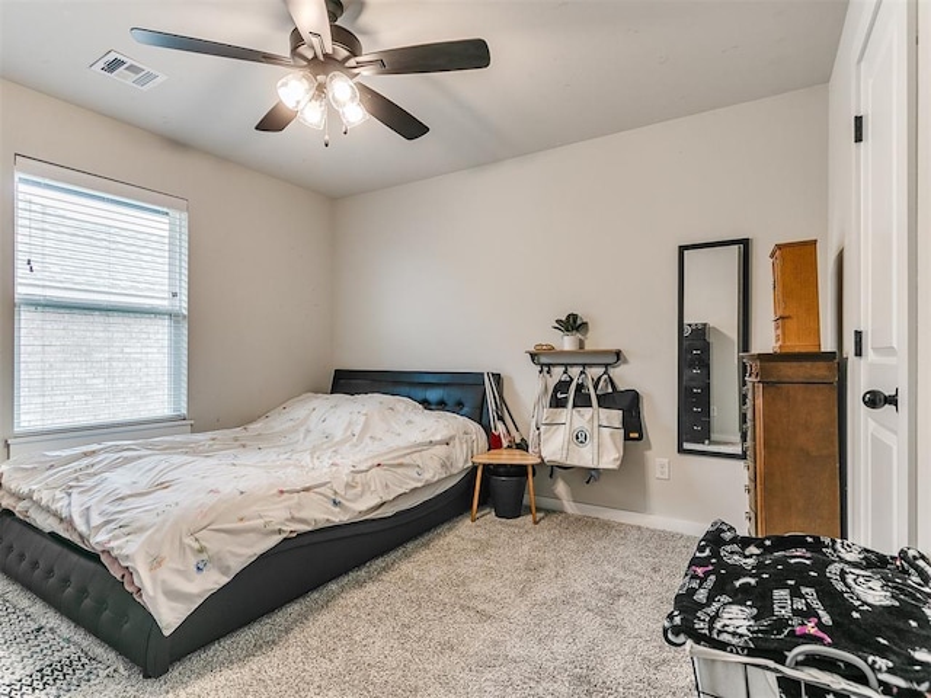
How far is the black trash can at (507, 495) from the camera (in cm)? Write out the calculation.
Edge pixels: (507, 465), (507, 519)
Actual span ≈ 34.7 cm
Span in pixels = 519 - 465 = 54 px
Focal length ≈ 490 px
Distance = focal length · actual span / span in pixels = 490 · 34.7 / 54 = 314.9 cm
